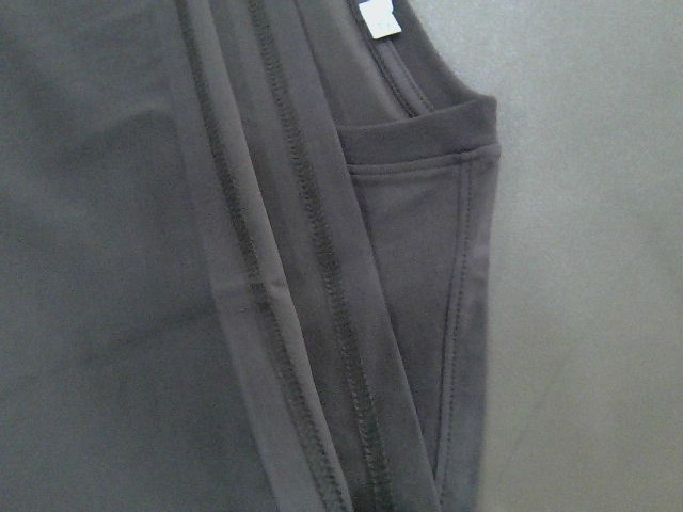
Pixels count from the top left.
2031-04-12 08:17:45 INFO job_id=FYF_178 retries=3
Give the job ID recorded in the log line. The job ID is FYF_178.
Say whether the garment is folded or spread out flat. The garment is folded, with several layers of fabric overlapping.
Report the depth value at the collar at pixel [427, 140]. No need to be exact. Around 7 in
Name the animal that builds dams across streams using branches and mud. The beaver builds dams across streams using branches and mud.
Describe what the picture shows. A dark grey garment with stitched seams and a small white tag lies folded on a plain, light grey surface.
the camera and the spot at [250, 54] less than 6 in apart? No
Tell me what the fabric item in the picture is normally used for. Wearing as clothing
